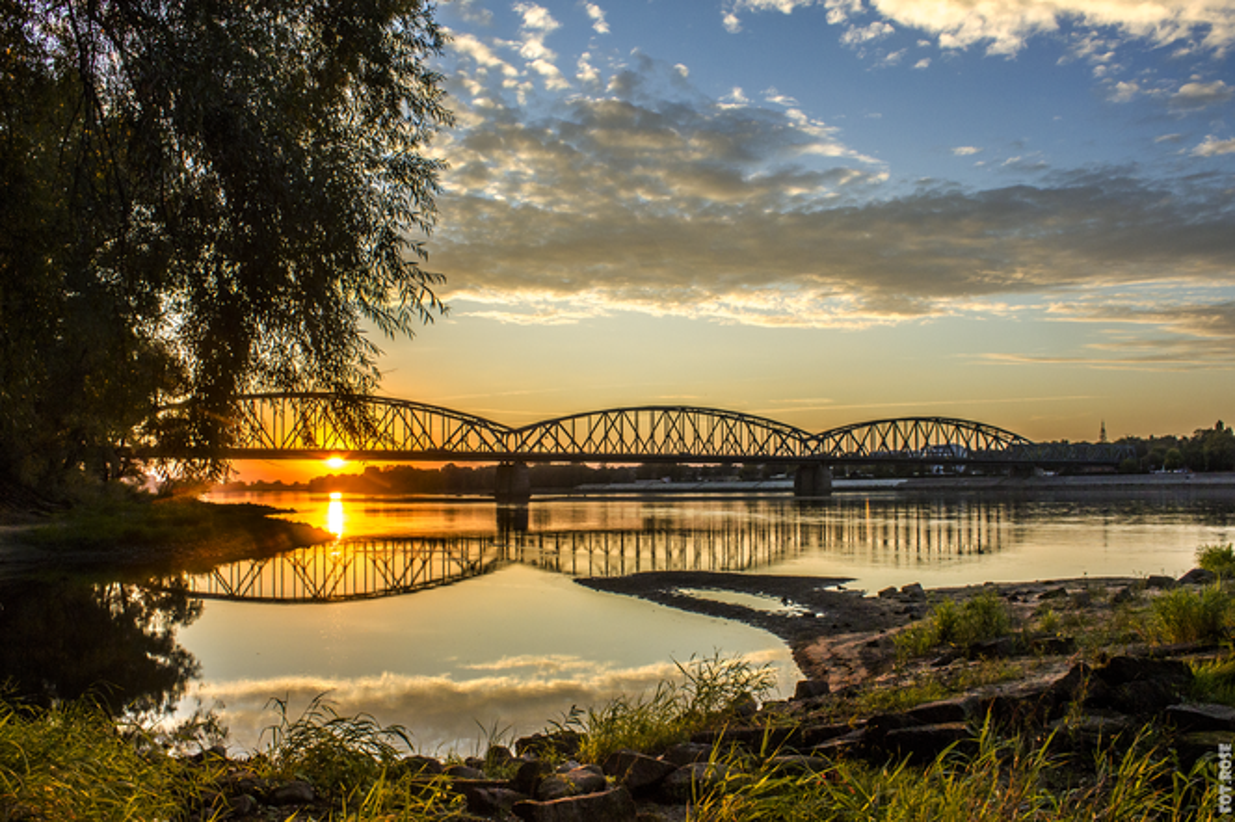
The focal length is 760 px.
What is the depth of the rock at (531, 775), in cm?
574.6
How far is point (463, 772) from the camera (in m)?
6.61
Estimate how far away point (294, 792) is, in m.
5.69
